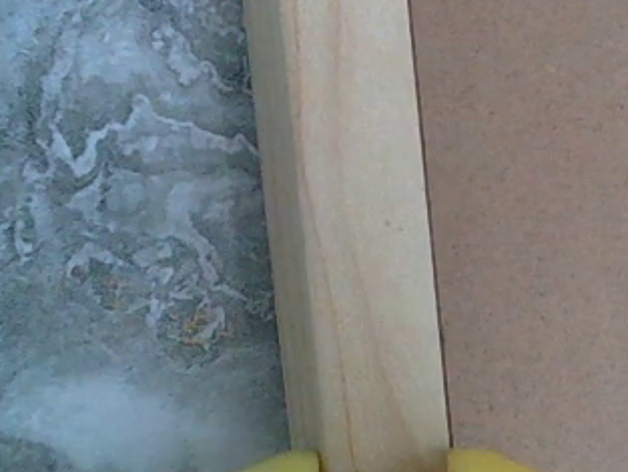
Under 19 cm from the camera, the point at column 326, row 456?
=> yes
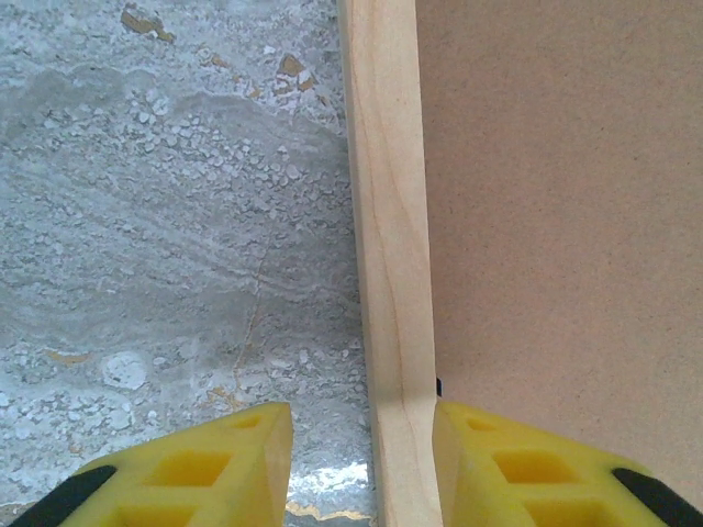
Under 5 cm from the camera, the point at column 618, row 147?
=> no
